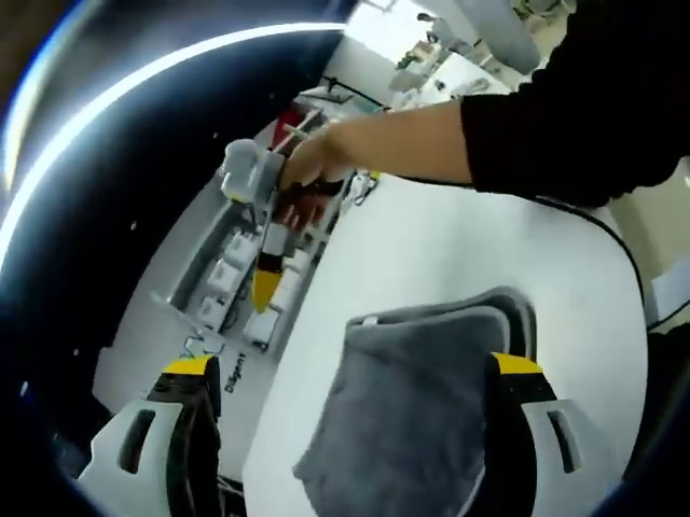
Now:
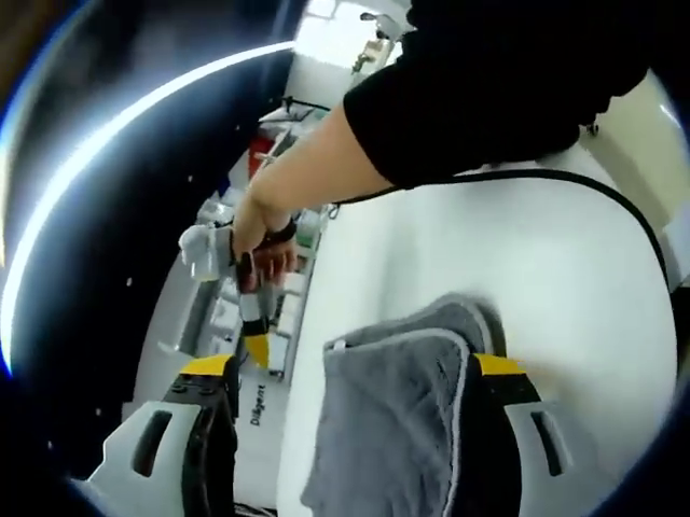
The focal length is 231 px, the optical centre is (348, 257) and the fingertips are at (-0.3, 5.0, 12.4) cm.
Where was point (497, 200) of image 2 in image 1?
[544, 223]
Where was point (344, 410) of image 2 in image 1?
[367, 384]
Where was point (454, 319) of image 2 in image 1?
[501, 308]
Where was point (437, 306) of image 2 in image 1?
[485, 296]
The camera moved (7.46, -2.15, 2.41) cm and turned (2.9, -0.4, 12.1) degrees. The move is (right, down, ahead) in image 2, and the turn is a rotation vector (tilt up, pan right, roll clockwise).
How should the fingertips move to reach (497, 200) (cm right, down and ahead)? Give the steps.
Same point in image 1: (544, 223)
Lens distortion: too large to triangulate
Depth ≈ 14.6 cm
Right of the camera ≈ 11.4 cm
Down from the camera ≈ -4.4 cm
From the fingertips = (right, down, depth) − fingertips = (11.4, -4.4, 14.6) − (-0.3, 5.0, 12.4) = (11.7, -9.4, 2.2) cm
Between the fingers? no
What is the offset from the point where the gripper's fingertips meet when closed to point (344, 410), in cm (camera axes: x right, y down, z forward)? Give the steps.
Same point in image 1: (367, 384)
Lens distortion: too large to triangulate
Depth ≈ 27.0 cm
Right of the camera ≈ -0.6 cm
Down from the camera ≈ 21.3 cm
From the fingertips = (right, down, depth) − fingertips = (-0.6, 21.3, 27.0) − (-0.3, 5.0, 12.4) = (-0.3, 16.3, 14.6) cm
Between the fingers? no
